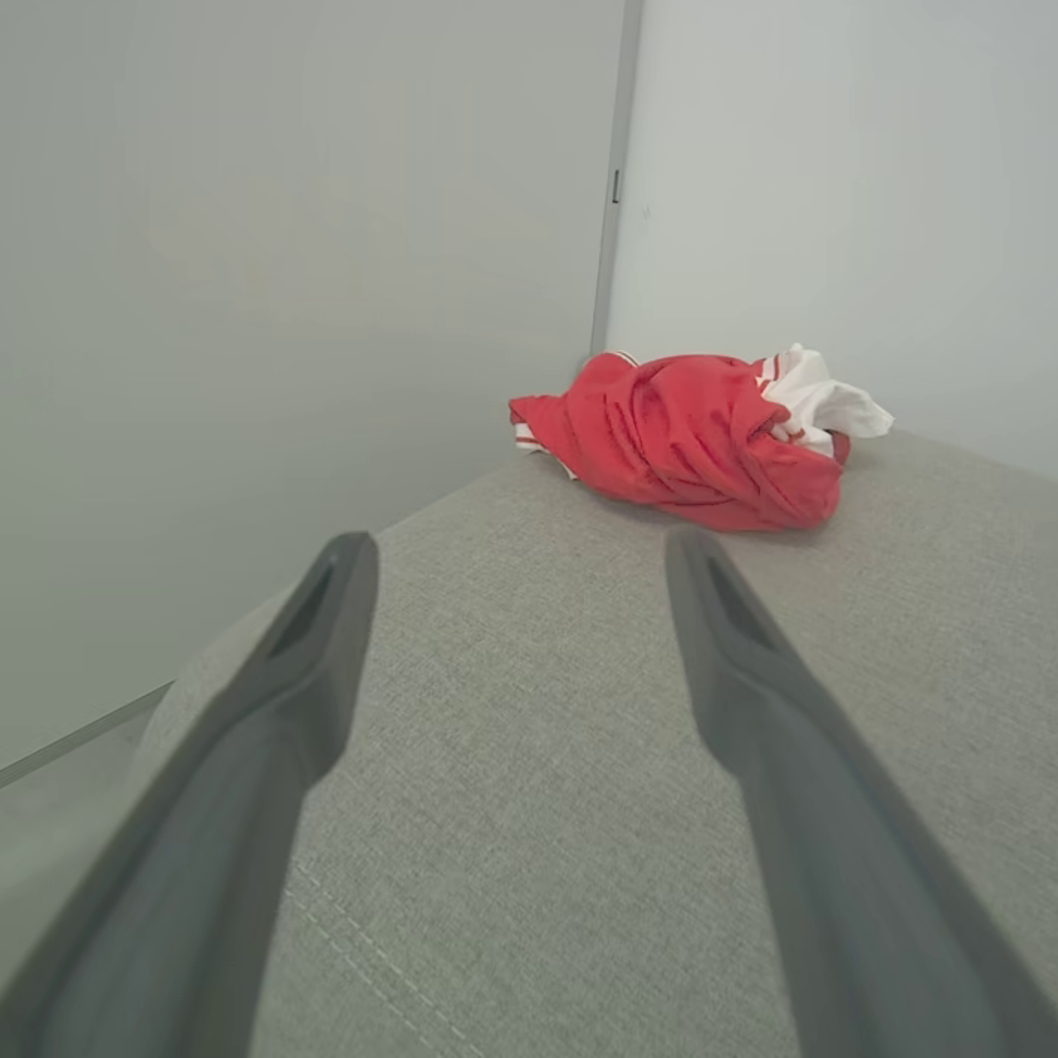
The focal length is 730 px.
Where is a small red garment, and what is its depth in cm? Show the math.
Location: (654, 429)
Edges: (662, 508), (694, 357)
Span in pixels = sqrt((694 - 662)**2 + (508 - 357)**2) = 154 px
Actual span ~ 8.3 cm
Distance from the camera = focal length * actual span / span in pixels = 730 * 8.3 / 154 = 39.3 cm
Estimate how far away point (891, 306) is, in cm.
71.7
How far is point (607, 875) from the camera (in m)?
0.228
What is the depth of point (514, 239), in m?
0.756
